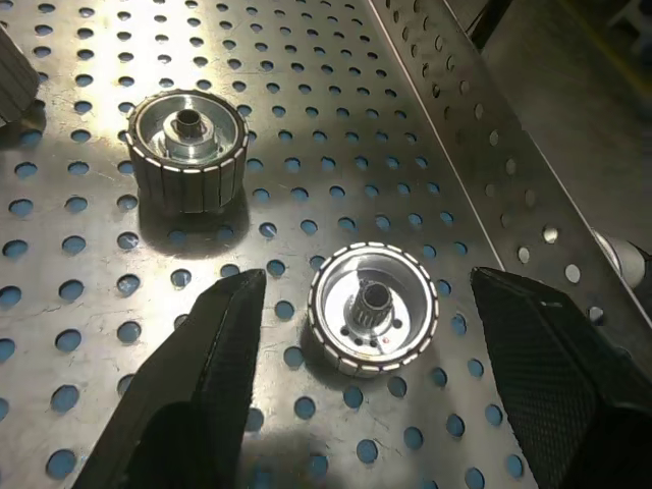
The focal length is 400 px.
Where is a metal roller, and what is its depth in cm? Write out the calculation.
Position in the image: (186, 137)
Edge pixels: (187, 91), (187, 212)
Span in the image = 212 - 91 = 121 px
Physical span ≈ 4.0 cm
Depth = focal length * physical span / span in the image = 400 * 4.0 / 121 = 13.2 cm
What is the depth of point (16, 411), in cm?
10.0
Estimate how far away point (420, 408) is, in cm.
12.3
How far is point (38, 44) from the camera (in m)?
0.163
